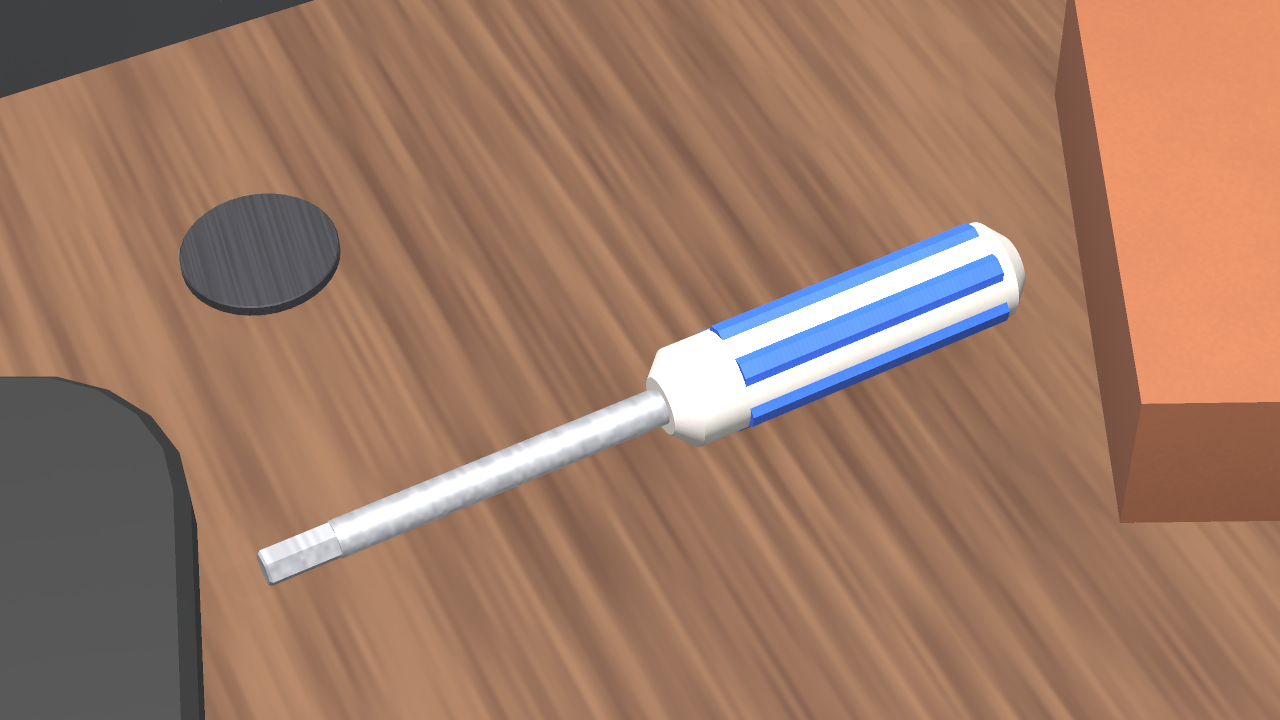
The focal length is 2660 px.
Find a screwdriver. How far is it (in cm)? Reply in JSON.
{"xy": [725, 378], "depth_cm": 35.6}
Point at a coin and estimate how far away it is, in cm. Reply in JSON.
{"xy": [260, 254], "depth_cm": 38.9}
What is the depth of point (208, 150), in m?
0.41
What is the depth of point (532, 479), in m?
0.35
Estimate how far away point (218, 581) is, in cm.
35.2
